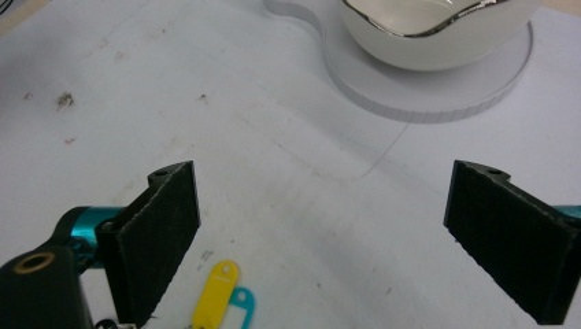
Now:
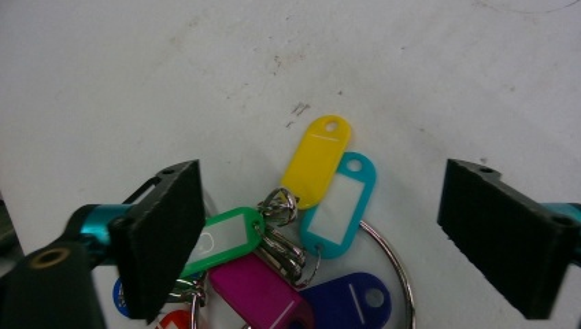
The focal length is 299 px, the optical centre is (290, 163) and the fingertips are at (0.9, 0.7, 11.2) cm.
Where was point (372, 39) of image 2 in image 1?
[251, 199]
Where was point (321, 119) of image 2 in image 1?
[220, 263]
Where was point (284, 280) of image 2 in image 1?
out of view
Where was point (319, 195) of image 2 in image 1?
[217, 323]
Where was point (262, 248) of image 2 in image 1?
out of view
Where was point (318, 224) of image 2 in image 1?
out of view
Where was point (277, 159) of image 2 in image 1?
[191, 297]
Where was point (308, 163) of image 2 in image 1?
[210, 300]
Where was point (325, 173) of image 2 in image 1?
[221, 306]
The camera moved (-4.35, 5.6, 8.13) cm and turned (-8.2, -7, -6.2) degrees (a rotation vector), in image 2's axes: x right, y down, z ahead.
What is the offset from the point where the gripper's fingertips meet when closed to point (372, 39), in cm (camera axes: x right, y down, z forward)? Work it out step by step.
In image 1: (251, 199)
Lens distortion: small
Without the rotation = (251, 199) rotated by (8.2, 7, 6.2) degrees = (287, 154)
Parallax in y = 154 - 39 = 115 px
Pixels from centre = 154 - 163 = -9 px
Depth = (focal length × move down - pixels from centre × move ahead) / parallax = (299 × 5.6 - (-9) × 8.13) / 115 = (1674.4 - (-73.17)) / 115 = 1747.57 / 115 = 15.2 cm
Right of the camera = (x - centre x) × depth / focal length = (372 - 290) × 15.2 / 299 = 4.2 cm
Down from the camera = (y - centre y) × depth / focal length = (39 - 163) × 15.2 / 299 = -6.3 cm
From the fingertips = (right, down, depth) - fingertips = (4.2, -6.3, 15.2) - (0.9, 0.7, 11.2) = (3.3, -7.0, 4.0) cm
Would closing now pinch that exact spot? no
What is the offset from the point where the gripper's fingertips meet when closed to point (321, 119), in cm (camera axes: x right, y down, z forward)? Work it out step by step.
In image 1: (220, 263)
Lens distortion: small
Without the rotation = (220, 263) rotated by (8.2, 7, 6.2) degrees = (252, 210)
Parallax in y = 210 - 119 = 91 px
Pixels from centre = 210 - 163 = 47 px
Depth = (focal length × move down - pixels from centre × move ahead) / parallax = (299 × 5.6 - 47 × 8.13) / 91 = (1674.4 - 382.11) / 91 = 1292.29 / 91 = 14.2 cm
Right of the camera = (x - centre x) × depth / focal length = (321 - 290) × 14.2 / 299 = 1.5 cm
Down from the camera = (y - centre y) × depth / focal length = (119 - 163) × 14.2 / 299 = -2.1 cm
From the fingertips = (right, down, depth) - fingertips = (1.5, -2.1, 14.2) - (0.9, 0.7, 11.2) = (0.6, -2.8, 3.0) cm
Would closing now pinch that exact spot? no
